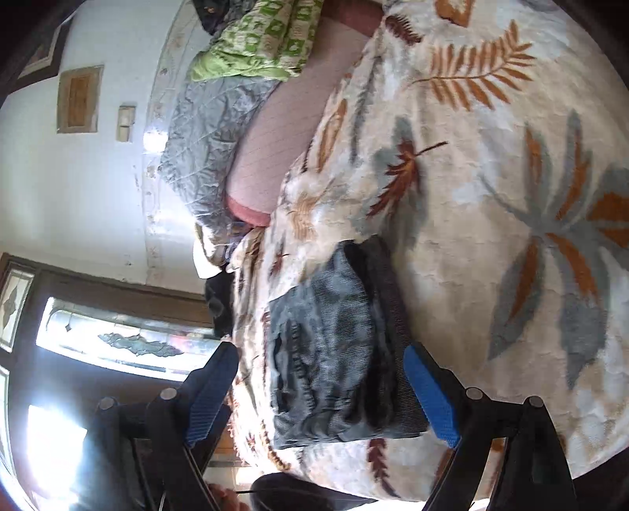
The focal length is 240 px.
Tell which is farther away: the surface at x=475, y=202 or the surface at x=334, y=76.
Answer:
The surface at x=334, y=76.
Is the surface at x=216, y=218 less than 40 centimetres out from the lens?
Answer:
No.
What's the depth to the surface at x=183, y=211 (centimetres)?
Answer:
Approximately 104.4 centimetres.
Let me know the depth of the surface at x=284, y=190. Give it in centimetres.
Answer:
Approximately 63.8 centimetres.
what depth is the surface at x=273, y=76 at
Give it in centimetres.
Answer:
Approximately 39.4 centimetres.
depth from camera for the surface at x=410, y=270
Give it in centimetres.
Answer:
Approximately 20.3 centimetres.
